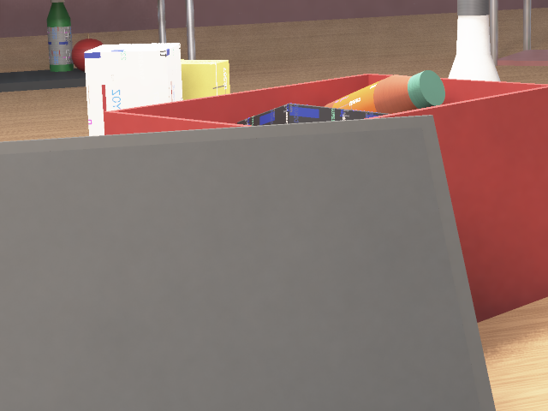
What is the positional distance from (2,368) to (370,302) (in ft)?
0.69

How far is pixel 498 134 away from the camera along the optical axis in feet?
3.36

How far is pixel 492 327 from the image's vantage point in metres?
1.02

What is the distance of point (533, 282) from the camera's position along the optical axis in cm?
108.2

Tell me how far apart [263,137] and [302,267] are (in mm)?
86

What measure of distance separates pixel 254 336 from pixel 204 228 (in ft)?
0.23

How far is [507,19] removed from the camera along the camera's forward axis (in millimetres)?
4470

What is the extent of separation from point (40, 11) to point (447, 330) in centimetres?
381.7

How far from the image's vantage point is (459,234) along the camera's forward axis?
100.4cm

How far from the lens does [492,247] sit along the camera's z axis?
3.401 feet

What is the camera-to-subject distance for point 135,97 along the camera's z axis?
45.90 inches

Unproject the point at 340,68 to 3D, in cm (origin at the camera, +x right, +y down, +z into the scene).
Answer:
(14.7, -30.3, 301.4)

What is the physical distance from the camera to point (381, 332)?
780mm

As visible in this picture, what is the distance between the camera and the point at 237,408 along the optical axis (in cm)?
74.9

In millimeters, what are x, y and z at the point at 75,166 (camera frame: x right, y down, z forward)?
(-115, -23, 792)

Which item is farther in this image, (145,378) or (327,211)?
(327,211)

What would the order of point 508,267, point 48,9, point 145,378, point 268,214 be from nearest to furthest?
point 145,378, point 268,214, point 508,267, point 48,9

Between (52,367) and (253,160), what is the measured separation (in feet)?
0.57

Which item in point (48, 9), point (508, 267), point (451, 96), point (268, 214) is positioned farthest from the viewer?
point (48, 9)

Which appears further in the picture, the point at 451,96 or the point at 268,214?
the point at 451,96

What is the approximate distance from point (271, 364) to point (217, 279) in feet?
0.19

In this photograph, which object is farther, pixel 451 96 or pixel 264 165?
pixel 451 96

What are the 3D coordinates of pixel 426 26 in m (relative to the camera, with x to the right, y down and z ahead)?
(0.481, -0.564, 4.277)
